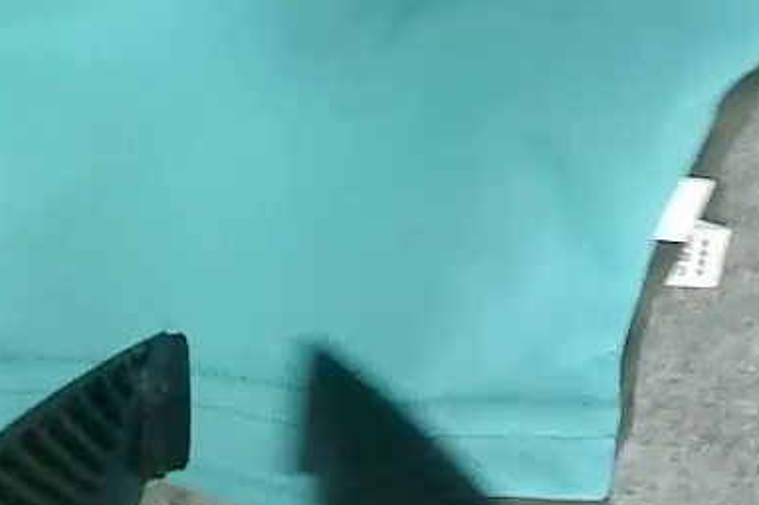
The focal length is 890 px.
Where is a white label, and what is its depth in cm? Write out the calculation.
Position in the image: (702, 258)
Edge pixels: (691, 286), (712, 224)
Span in pixels = sqrt((712 - 691)^2 + (286 - 224)^2) = 65 px
Physical span: about 1.4 cm
Depth = focal length * physical span / span in pixels = 890 * 1.4 / 65 = 19.2 cm
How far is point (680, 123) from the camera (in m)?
0.17
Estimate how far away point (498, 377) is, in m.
0.18
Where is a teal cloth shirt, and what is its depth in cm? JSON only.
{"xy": [345, 44], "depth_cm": 16.3}
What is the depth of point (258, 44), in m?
0.16
